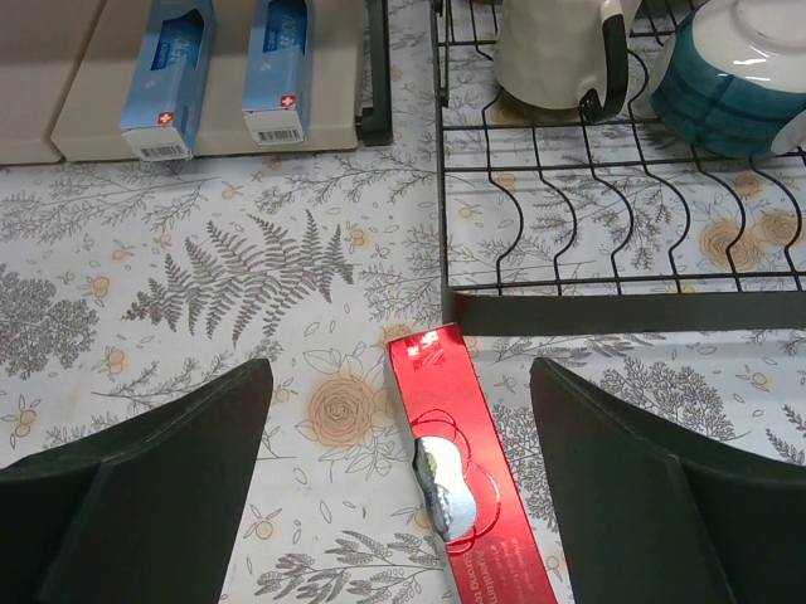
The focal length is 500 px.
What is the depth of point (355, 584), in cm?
25.8
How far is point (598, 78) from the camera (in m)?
0.328
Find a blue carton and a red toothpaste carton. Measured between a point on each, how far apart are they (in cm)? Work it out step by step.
Blue carton: pixel (166, 93), depth ≈ 32.9 cm
Red toothpaste carton: pixel (480, 521), depth ≈ 22.4 cm
Offset across the image ≈ 30.9 cm
Depth offset = 32.9 − 22.4 = 10.5 cm
Total distance = √(offset across the image² + depth offset²) = √(30.9² + 10.5²) = 32.6 cm
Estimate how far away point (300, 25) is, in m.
0.375
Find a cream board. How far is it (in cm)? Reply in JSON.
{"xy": [88, 131], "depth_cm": 36.5}
